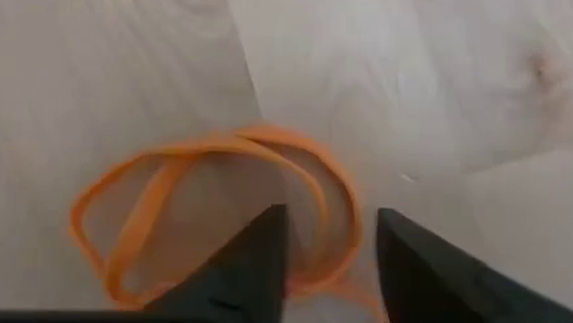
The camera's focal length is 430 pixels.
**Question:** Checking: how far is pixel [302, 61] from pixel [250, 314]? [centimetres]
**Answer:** approximately 7.0 centimeters

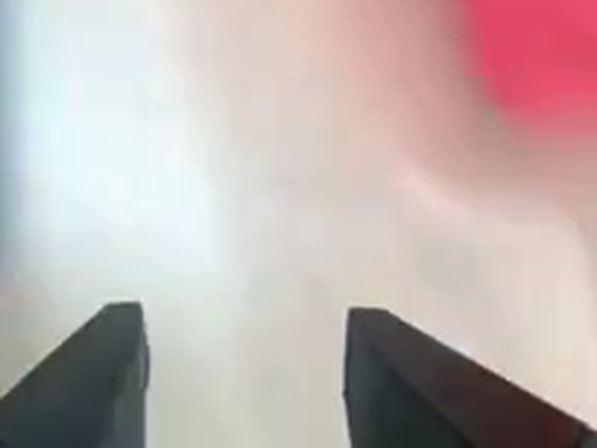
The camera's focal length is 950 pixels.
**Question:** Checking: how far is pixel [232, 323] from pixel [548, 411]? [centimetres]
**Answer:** approximately 15.4 centimeters

